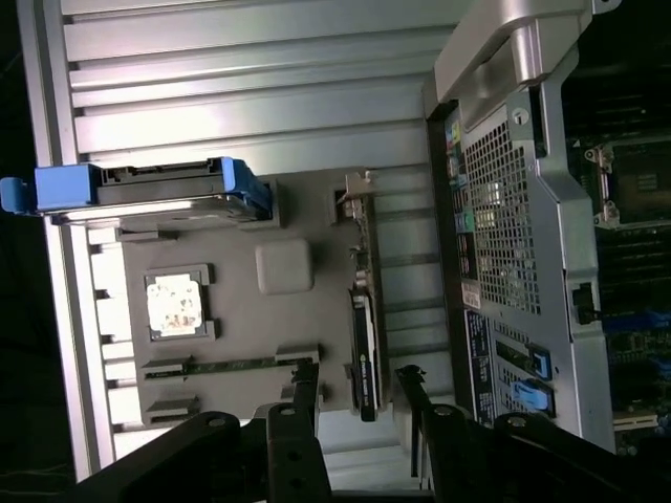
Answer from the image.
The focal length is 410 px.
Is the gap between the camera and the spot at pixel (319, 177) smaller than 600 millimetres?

Yes.

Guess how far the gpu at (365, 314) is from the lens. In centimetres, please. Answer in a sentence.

In camera coordinates, the gpu at (365, 314) has a depth of 28.2 centimetres.

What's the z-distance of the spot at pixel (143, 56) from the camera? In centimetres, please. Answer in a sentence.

In this image, the depth of the spot at pixel (143, 56) is roughly 35.8 centimetres.

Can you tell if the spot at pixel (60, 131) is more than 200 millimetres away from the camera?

Yes.

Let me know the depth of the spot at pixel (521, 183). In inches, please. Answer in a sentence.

From the lens, the spot at pixel (521, 183) is about 8.9 inches away.

